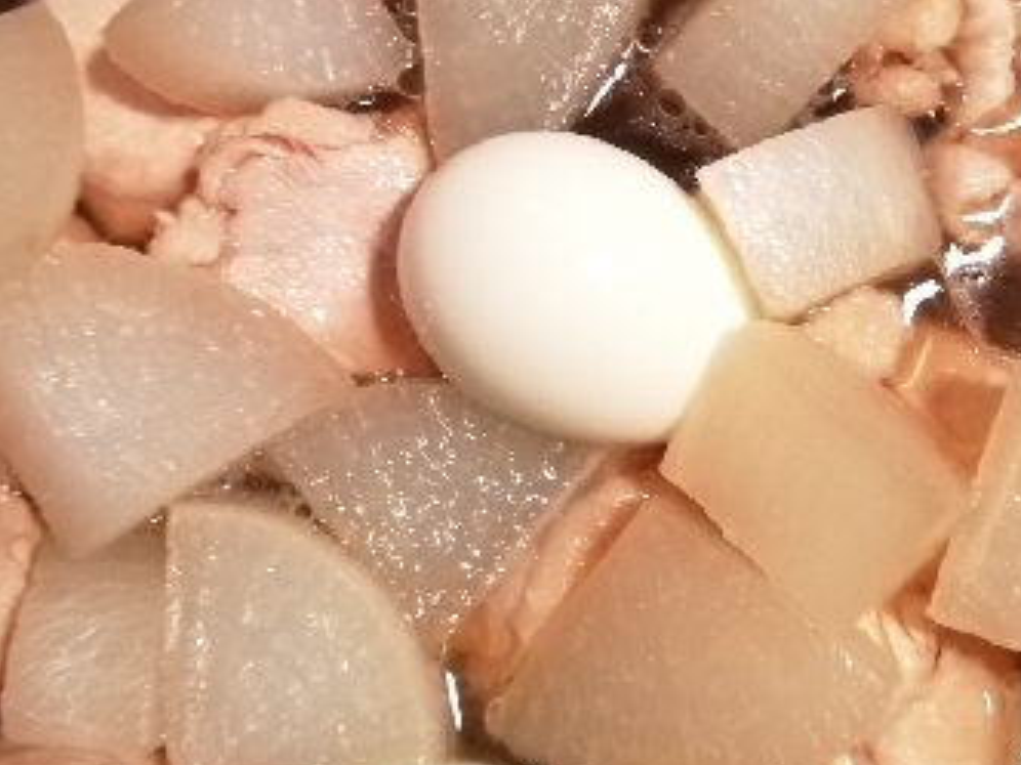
How far is pixel column 370, row 594 located from the whole peeled egg seen at column 567, row 287?
Answer: approx. 2.1 in
How far is the wedge-cut vegetable seen at column 687, row 671 located from the chicken piece seen at column 112, row 99?
Answer: approx. 5.1 in
How far is pixel column 718, row 90 located from pixel column 173, row 425?
Answer: approx. 3.9 in
Give the depth of the whole peeled egg seen at column 567, row 287 relative to the camera.
Answer: approx. 14.9 in
How far into the scene is the wedge-cut vegetable seen at column 687, row 671, counting from the camera?
Answer: approx. 14.9 in
Estimate the camera's range to the chicken piece seen at column 112, row 99.
Answer: approx. 16.5 in
Quick one: depth of pixel column 299, row 539?
Answer: approx. 15.2 in
I want to know how far pixel column 370, row 594 is from the camera.
Answer: approx. 15.3 in
